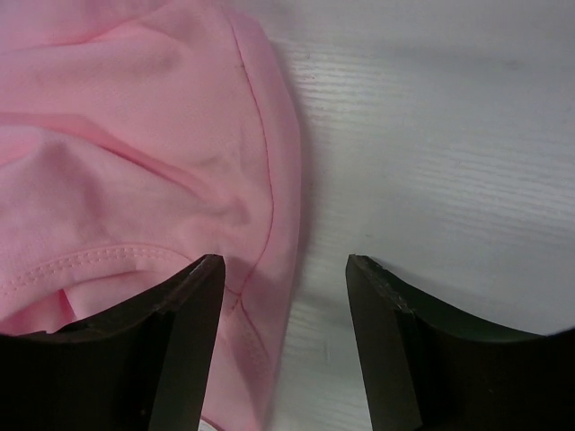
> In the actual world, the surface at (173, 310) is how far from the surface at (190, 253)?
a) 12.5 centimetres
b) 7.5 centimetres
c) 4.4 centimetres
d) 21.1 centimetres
b) 7.5 centimetres
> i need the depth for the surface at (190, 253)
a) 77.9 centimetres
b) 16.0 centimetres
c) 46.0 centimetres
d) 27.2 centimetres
b) 16.0 centimetres
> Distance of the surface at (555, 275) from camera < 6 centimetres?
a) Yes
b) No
b) No
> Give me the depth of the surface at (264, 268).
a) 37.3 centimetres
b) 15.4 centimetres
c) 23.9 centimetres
b) 15.4 centimetres
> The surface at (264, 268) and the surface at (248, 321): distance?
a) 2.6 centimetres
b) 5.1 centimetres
a) 2.6 centimetres
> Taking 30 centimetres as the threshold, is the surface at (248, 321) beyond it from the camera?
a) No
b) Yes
a) No
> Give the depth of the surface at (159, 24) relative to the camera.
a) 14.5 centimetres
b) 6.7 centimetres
a) 14.5 centimetres
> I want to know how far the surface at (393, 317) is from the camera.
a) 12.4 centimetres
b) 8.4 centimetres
b) 8.4 centimetres
